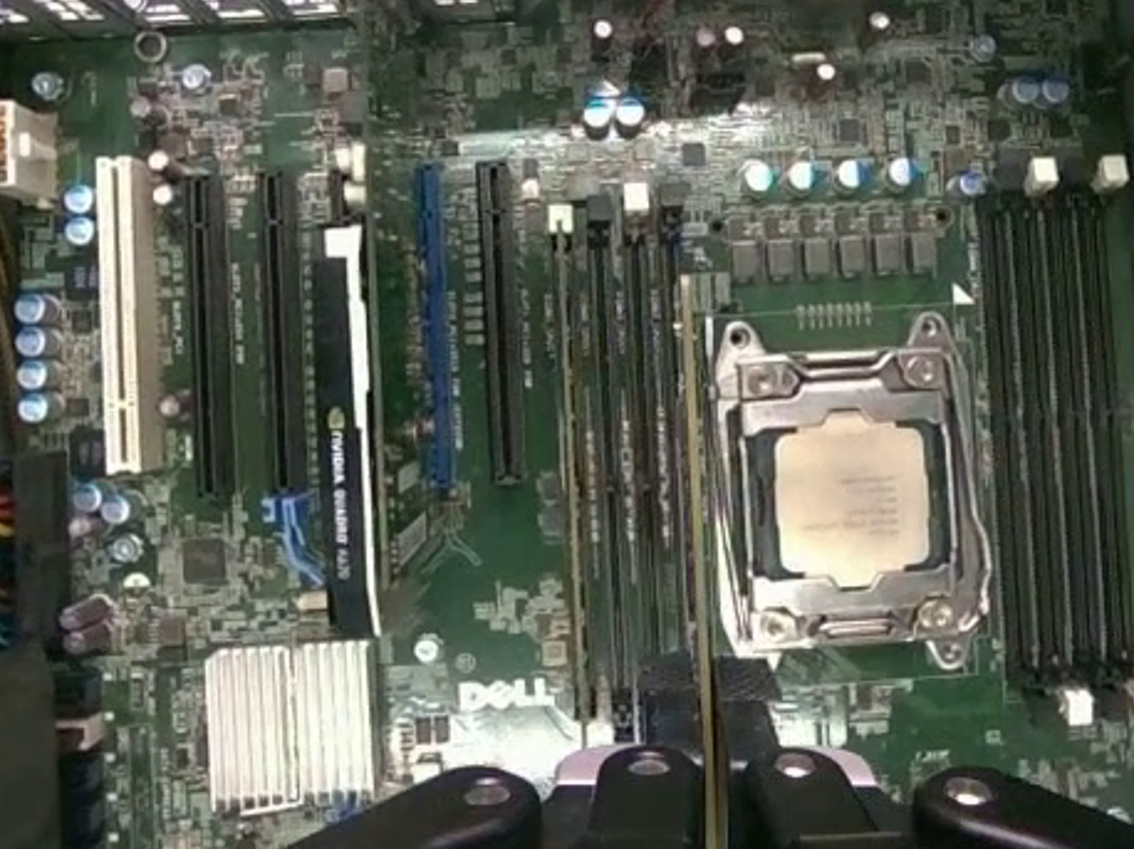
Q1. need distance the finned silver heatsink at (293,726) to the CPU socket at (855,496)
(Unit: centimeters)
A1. about 17 cm

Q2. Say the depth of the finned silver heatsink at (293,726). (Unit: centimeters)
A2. about 27 cm

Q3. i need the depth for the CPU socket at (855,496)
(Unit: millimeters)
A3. about 276 mm

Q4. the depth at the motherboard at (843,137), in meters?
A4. about 0.29 m

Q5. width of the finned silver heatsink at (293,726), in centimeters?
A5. about 4 cm

